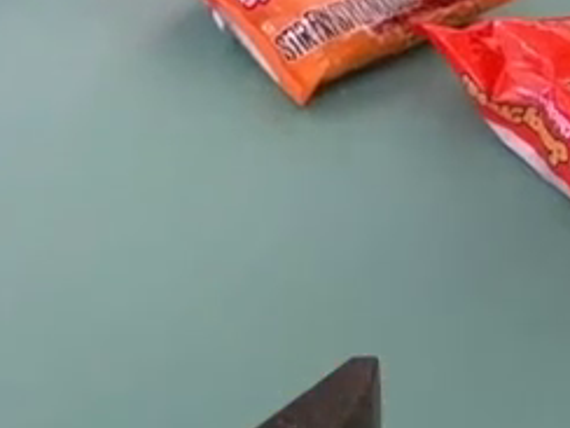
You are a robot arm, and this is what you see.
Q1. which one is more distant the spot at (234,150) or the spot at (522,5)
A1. The spot at (522,5)

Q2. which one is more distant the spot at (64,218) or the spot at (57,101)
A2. The spot at (57,101)

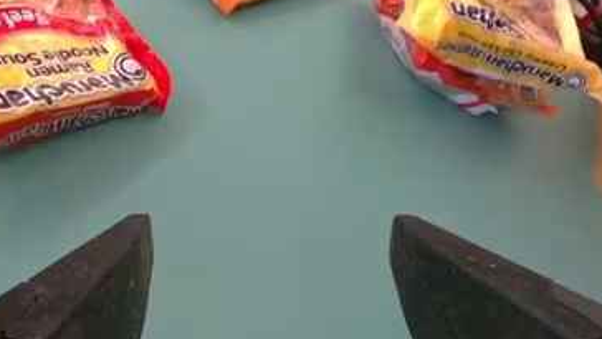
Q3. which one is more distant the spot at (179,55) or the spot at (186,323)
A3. The spot at (179,55)

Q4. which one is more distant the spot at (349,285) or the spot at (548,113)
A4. The spot at (548,113)

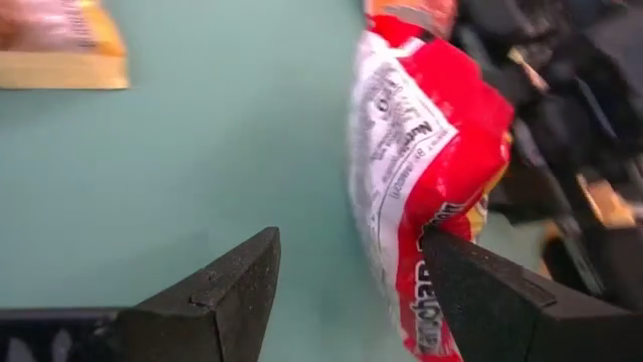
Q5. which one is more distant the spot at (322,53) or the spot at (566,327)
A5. The spot at (322,53)

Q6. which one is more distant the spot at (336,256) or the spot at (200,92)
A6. The spot at (336,256)

